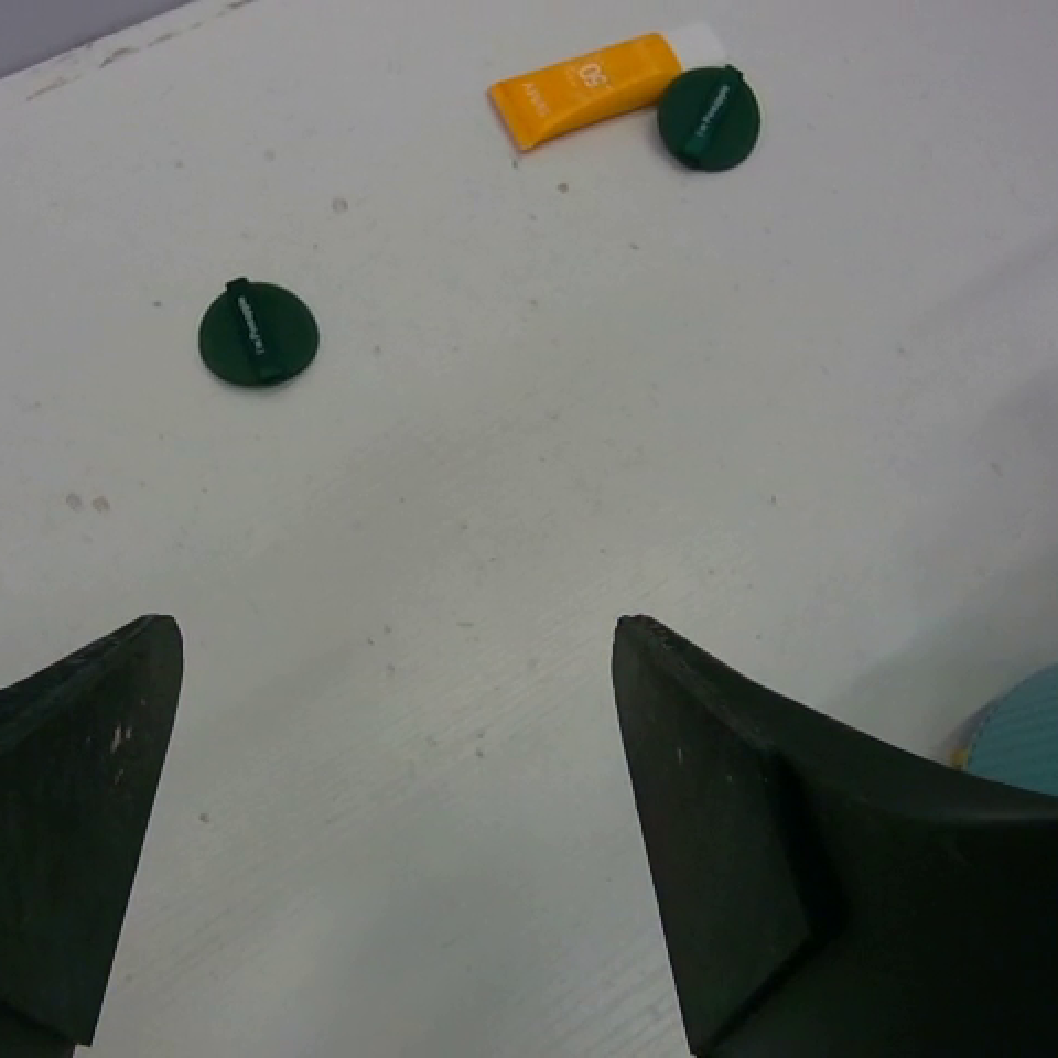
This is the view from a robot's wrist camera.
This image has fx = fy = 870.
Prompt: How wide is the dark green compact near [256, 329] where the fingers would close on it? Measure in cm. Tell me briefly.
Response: I'd say 5.2 centimeters.

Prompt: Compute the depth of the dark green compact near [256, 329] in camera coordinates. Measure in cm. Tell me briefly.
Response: Roughly 36.9 centimeters from the viewpoint.

